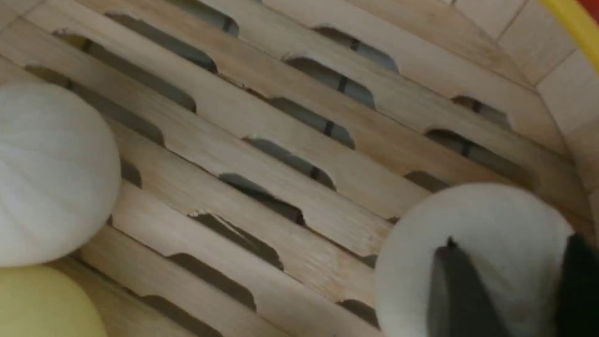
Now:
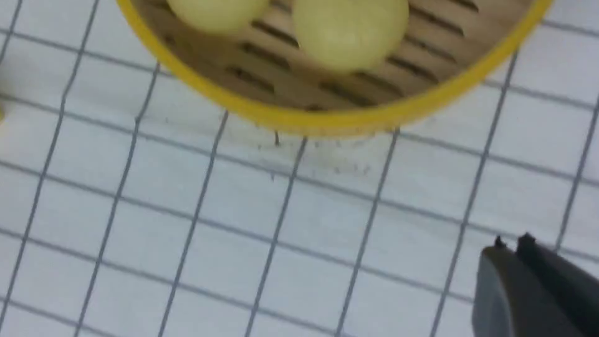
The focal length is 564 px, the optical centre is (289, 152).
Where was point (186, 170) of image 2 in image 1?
out of view
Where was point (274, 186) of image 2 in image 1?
out of view
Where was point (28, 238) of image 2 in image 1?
out of view
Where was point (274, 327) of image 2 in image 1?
out of view
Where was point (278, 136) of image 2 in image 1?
out of view
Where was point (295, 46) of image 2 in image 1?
out of view
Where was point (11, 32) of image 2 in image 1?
out of view
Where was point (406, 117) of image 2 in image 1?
out of view
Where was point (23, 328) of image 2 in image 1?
out of view
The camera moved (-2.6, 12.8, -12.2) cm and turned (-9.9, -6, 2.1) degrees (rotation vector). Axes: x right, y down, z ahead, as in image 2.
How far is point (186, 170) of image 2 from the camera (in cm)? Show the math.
In image 1: out of view, so can't triangulate
Depth ≈ 33.9 cm
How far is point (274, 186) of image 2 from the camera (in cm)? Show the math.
In image 1: out of view, so can't triangulate
Depth ≈ 32.6 cm
